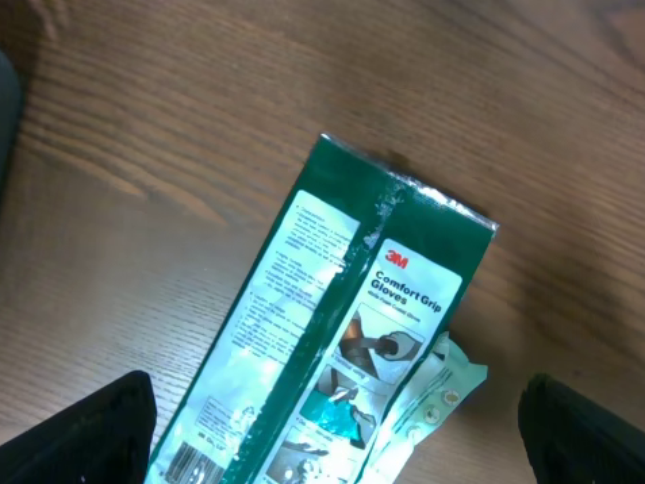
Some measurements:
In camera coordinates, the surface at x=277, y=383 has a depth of 0.302 m.
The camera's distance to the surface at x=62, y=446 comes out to 0.069 m.
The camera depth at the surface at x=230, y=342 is 0.311 m.
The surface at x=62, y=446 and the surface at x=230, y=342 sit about 0.246 m from each other.
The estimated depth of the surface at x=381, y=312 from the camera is 0.293 m.
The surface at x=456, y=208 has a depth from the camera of 0.300 m.
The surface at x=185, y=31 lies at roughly 0.310 m from the camera.
